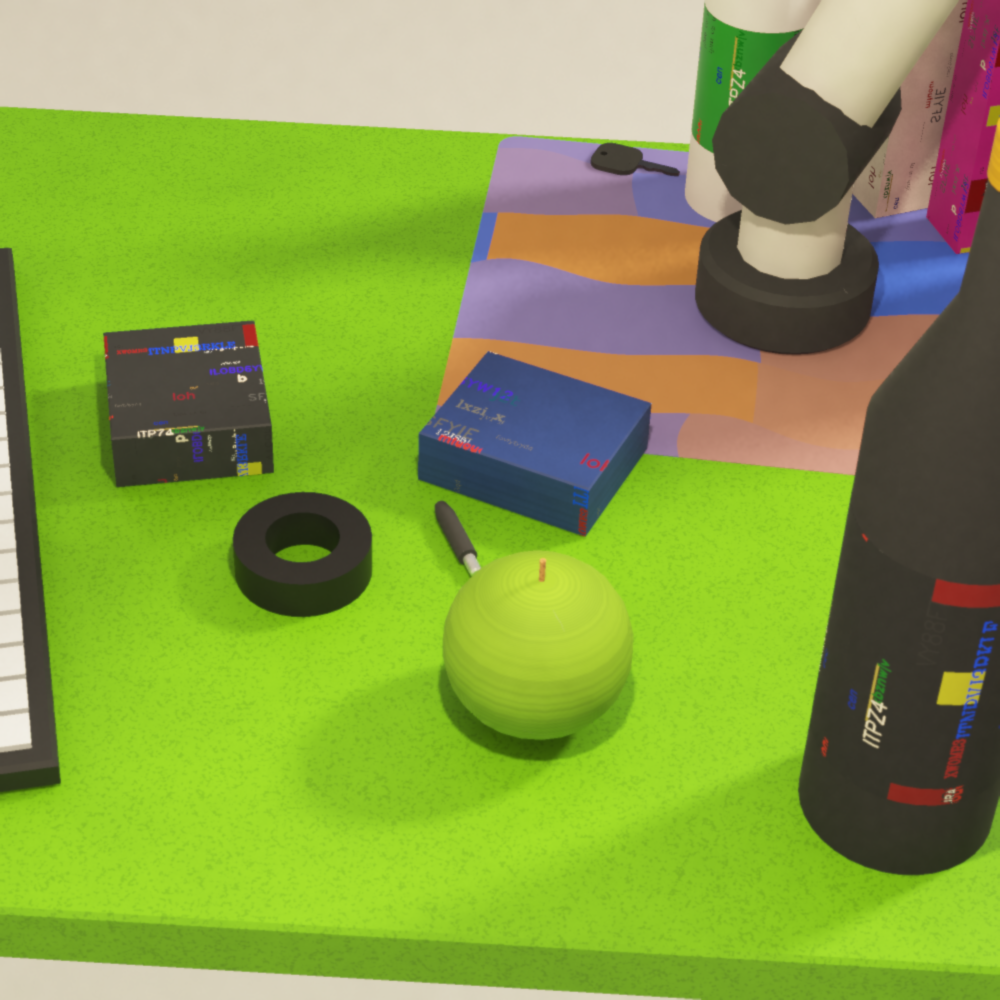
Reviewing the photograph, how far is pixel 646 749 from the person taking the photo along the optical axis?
855 mm

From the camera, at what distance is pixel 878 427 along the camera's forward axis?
2.328ft

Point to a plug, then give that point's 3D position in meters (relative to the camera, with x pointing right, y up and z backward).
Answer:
(457,536), at (-0.019, -0.016, -0.935)

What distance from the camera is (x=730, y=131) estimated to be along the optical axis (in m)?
0.998

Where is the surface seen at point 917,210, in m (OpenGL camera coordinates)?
(0.226, 0.157, -1.161)

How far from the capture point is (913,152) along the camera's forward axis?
1132 millimetres

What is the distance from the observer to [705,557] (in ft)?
3.093

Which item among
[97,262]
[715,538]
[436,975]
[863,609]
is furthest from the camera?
[97,262]

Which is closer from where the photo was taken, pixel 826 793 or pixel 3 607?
pixel 826 793

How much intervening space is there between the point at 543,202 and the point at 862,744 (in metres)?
0.465

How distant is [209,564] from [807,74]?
1.148 feet

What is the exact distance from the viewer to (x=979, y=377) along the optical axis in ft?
2.226

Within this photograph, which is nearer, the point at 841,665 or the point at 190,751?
the point at 841,665

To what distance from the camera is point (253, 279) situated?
109.2cm

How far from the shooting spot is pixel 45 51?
3.033 metres

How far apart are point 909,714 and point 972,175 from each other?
1.408 feet

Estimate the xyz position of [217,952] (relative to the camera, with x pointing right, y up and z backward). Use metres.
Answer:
(-0.105, -0.168, -0.794)

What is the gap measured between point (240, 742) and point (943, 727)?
0.907ft
